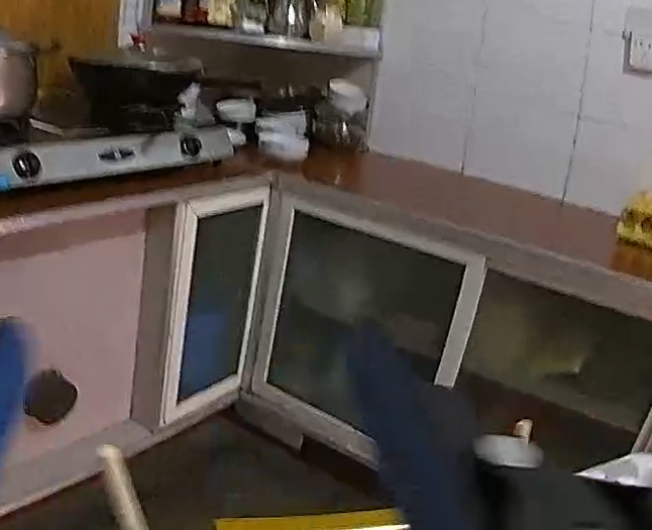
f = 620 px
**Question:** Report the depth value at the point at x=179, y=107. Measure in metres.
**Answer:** 1.43 m

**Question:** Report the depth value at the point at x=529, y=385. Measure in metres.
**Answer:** 1.34 m

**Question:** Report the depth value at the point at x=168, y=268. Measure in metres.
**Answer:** 1.31 m

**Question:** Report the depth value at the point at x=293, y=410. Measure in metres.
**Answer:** 1.65 m

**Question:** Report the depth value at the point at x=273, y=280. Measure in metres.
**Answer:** 1.58 m

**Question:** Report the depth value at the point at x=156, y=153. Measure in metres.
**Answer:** 1.24 m

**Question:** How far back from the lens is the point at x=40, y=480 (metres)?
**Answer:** 1.19 m

